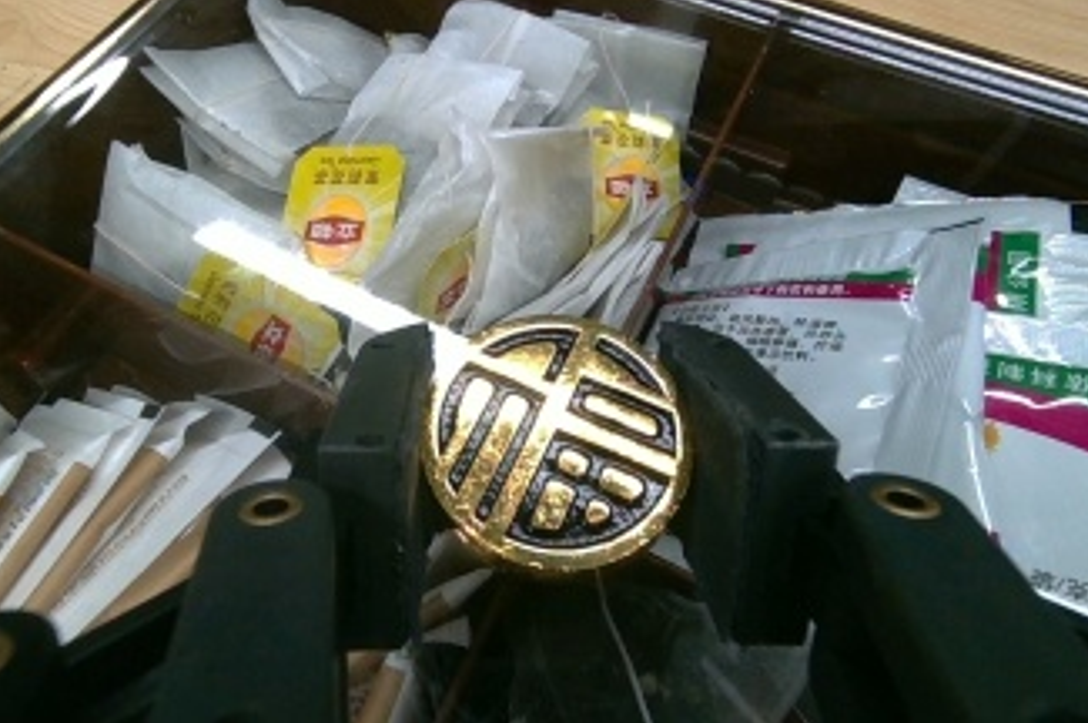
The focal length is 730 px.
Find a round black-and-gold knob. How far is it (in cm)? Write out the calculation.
Location: (557, 443)
Opposite edges: (533, 319), (574, 570)
Apparent size = √((574 - 533)² + (570 - 319)²) = 254 px
Real size ≈ 3.0 cm
Distance = focal length · real size / apparent size = 730 · 3.0 / 254 = 8.6 cm
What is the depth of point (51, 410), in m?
0.156
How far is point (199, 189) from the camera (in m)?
0.151
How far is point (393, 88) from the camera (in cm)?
16.9
